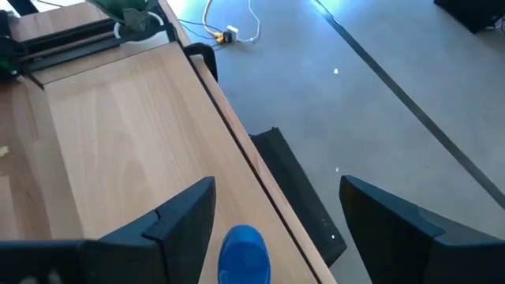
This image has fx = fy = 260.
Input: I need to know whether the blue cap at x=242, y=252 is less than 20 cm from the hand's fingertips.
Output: yes
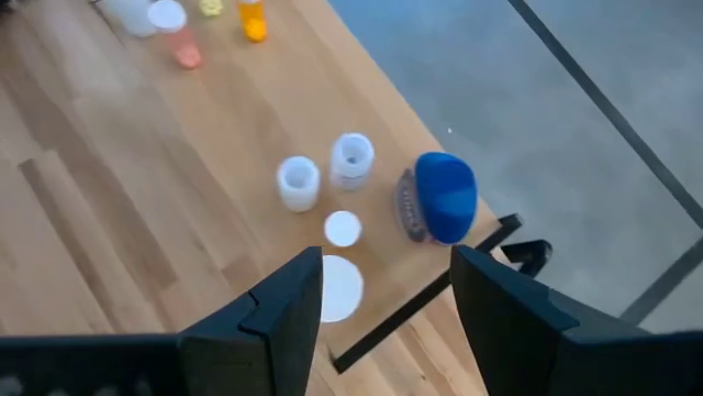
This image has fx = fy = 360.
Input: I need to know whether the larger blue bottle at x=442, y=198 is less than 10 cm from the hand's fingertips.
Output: no
